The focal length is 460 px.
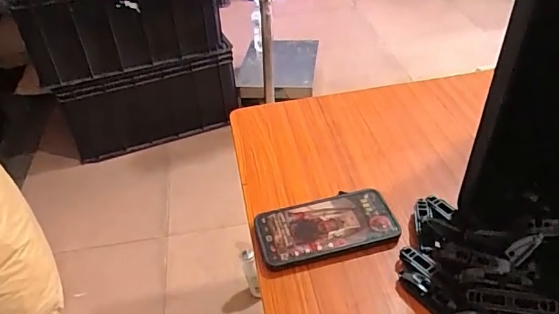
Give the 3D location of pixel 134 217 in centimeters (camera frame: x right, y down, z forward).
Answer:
(-46.9, 19.8, 149.2)

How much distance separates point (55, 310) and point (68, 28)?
820 millimetres

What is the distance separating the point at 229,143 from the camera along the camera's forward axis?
1.67 meters

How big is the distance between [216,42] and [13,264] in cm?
102.2

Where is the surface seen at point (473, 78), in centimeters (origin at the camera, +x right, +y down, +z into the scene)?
(32.7, -13.2, 77.6)

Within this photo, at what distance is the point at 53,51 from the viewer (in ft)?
4.69

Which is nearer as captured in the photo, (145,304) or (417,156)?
(417,156)

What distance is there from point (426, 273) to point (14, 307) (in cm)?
104.4

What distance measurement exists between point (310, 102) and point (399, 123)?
14.9 centimetres

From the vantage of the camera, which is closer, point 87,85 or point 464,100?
point 464,100

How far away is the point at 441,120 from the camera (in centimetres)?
70.9

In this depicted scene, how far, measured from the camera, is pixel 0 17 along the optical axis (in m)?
1.87

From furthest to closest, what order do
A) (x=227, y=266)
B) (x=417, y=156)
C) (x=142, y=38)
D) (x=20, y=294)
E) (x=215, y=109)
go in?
1. (x=215, y=109)
2. (x=142, y=38)
3. (x=227, y=266)
4. (x=20, y=294)
5. (x=417, y=156)

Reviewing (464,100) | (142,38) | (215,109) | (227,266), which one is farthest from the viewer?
(215,109)

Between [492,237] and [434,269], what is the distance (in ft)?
0.23

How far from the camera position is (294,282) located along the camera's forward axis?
49.6 cm

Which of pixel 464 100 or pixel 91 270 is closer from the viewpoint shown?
pixel 464 100

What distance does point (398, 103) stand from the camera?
75.5 centimetres

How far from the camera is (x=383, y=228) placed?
1.760 ft

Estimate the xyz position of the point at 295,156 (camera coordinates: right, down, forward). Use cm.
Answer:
(2.3, 0.0, 67.7)

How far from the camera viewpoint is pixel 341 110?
750 millimetres

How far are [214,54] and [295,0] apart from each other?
1344 mm

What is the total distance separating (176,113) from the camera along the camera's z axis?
1.76 m
